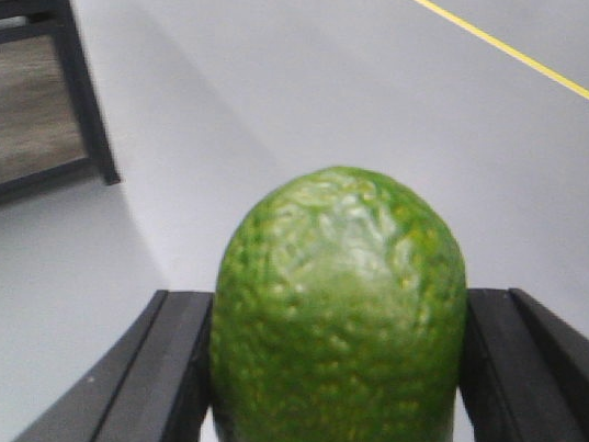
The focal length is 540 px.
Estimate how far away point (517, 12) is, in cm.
292.0
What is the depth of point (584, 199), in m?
1.777
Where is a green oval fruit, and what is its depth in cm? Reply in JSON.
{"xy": [339, 319], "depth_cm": 9.4}
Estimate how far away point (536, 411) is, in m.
0.086
